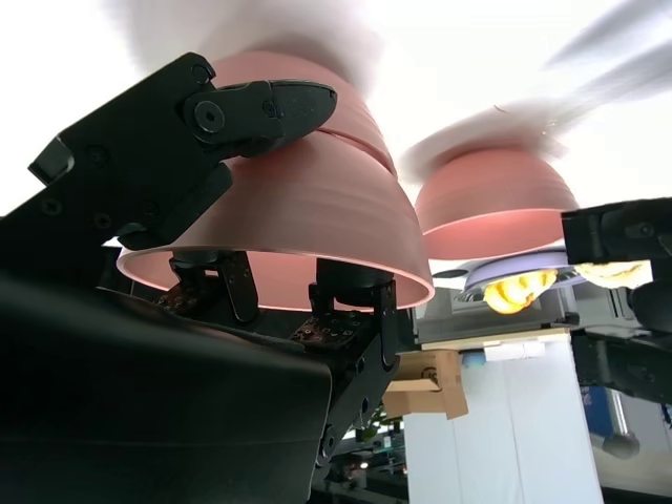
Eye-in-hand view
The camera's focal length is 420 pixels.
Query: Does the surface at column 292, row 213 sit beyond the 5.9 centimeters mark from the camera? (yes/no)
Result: Yes
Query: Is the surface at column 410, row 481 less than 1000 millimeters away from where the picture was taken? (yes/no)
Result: No
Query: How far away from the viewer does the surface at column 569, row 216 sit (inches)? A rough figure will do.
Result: 8 inches
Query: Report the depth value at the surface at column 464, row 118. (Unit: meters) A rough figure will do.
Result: 0.25 meters
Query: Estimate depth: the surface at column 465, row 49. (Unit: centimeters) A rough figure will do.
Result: 20 centimeters
